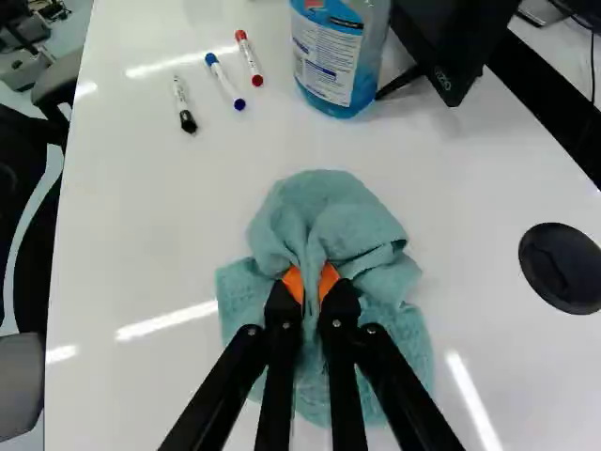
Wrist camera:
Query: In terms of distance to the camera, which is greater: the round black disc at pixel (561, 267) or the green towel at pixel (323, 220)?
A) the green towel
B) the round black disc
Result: B
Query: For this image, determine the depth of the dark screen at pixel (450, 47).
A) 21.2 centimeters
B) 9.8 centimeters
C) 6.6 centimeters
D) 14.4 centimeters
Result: A
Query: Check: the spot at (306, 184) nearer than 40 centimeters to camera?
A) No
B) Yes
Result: B
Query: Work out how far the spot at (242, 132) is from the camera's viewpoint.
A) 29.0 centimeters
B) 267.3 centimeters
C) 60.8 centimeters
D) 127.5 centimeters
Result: A
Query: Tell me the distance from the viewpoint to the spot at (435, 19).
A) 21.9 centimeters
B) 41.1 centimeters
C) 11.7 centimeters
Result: A
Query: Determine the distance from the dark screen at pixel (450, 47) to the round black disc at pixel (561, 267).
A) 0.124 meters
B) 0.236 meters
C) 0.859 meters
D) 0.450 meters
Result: B
